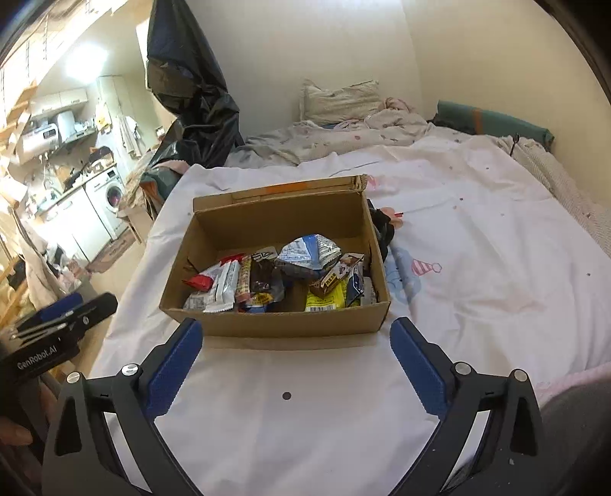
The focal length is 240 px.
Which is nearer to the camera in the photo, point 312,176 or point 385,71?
point 312,176

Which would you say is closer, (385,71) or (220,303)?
(220,303)

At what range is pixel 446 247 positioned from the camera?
35.0 cm

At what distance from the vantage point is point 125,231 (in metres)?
2.358

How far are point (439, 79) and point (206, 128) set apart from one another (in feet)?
5.110

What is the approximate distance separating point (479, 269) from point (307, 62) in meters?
1.681

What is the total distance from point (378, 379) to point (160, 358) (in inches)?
9.42

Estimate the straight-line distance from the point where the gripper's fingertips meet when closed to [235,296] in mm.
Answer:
166

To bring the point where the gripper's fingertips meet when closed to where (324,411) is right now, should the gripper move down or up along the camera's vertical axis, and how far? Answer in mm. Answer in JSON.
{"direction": "down", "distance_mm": 137}

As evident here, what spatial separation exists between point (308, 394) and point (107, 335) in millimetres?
434

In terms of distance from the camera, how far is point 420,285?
12.41 inches

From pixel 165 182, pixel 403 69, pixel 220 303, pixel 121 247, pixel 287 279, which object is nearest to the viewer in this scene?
pixel 220 303

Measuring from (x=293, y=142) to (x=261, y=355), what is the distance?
3.891 feet

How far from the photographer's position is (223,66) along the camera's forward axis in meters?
1.227

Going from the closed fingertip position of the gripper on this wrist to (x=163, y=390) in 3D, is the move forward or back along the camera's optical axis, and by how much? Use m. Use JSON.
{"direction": "back", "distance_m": 0.063}

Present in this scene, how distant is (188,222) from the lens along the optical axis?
0.580 m

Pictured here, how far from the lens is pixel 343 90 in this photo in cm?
131.4

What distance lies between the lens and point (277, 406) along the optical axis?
0.757 ft

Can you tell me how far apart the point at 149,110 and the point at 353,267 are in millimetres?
4075

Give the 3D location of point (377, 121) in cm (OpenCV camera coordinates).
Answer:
(43.3, -70.8, 106.1)

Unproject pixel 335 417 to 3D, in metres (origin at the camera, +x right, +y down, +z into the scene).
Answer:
(0.042, 0.177, 0.207)

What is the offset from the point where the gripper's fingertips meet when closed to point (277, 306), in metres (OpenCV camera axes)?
(-0.028, 0.039, 0.200)

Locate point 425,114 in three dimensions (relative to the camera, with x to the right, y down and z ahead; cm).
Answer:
(102.2, -109.9, 140.3)

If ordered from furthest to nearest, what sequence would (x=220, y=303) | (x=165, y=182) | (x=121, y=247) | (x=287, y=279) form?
1. (x=121, y=247)
2. (x=165, y=182)
3. (x=287, y=279)
4. (x=220, y=303)

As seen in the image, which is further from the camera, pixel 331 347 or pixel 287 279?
pixel 287 279

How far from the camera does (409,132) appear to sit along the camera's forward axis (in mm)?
909

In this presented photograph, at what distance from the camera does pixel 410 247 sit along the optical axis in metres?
0.382
